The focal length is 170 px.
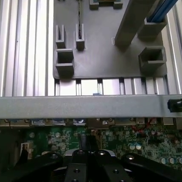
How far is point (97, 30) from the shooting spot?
0.321 m

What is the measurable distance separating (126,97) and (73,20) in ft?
0.819

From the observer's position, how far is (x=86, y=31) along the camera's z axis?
31.9 centimetres

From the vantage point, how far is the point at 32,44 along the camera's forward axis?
314 millimetres

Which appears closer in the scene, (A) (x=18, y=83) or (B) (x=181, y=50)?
(A) (x=18, y=83)

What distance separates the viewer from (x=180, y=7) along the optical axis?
355mm

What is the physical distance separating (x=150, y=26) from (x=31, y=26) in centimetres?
22.1

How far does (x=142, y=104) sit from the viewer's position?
0.126 metres

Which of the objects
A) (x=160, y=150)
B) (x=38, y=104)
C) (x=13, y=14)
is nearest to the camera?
(x=38, y=104)

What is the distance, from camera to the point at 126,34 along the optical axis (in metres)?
0.281

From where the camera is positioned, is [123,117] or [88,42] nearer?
[123,117]

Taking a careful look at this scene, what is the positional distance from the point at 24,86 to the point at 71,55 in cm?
10.5

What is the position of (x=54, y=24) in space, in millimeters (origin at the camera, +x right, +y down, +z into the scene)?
(-72, -129, 319)

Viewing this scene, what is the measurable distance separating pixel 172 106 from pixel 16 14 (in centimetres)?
33.4

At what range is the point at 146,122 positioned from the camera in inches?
10.46

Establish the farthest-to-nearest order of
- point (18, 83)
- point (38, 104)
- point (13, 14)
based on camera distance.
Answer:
point (13, 14), point (18, 83), point (38, 104)

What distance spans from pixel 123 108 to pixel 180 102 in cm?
3.9

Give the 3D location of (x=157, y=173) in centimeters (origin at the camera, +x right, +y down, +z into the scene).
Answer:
(3.4, 4.3, 9.0)

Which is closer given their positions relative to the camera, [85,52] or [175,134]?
[175,134]

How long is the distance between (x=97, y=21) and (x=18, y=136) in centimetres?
25.4

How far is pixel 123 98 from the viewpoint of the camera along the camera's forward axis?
12.6 centimetres

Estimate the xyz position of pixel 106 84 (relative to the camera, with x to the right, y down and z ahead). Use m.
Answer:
(0.028, -0.012, 0.307)

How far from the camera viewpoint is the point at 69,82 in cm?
30.3
